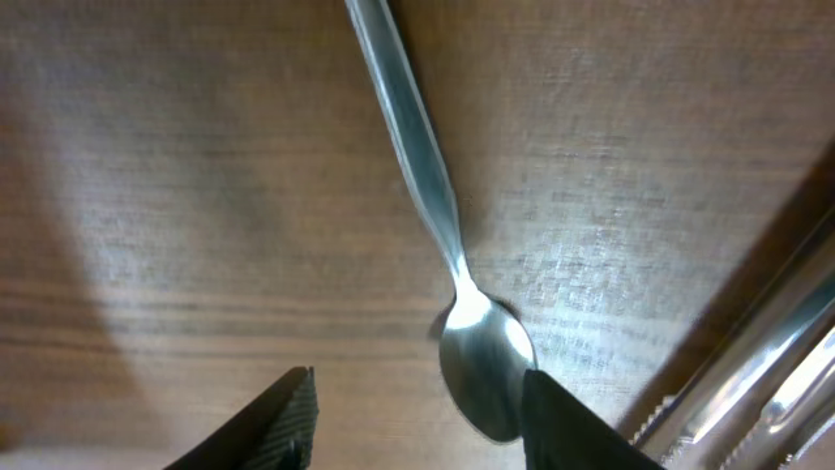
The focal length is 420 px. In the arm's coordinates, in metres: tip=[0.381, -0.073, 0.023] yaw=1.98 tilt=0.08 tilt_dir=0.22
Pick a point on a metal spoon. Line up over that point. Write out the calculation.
Metal spoon: at (455, 307)
Spot straight below the gripper: (415, 301)
Offset right in the picture ≈ 0.011 m
Offset up in the picture ≈ -0.002 m
Picture right, in the arm's axes = (cos(yaw), sin(yaw)) = (cos(1.98), sin(1.98)) = (-0.398, 0.917)
Picture up, in the arm's axes = (-sin(yaw), cos(yaw)) = (-0.917, -0.398)
Move = offset right × picture right + offset up × picture up = 0.011 × (-0.398, 0.917) + (-0.002) × (-0.917, -0.398) = (-0.003, 0.011) m
New position = tip + move = (0.381, -0.073) + (-0.003, 0.011) = (0.378, -0.062) m
Length of the move = √((-0.003)² + 0.011²) = 0.011 m
Lined up to begin with (within 0.02 m)? 0.011 < 0.02, so yes
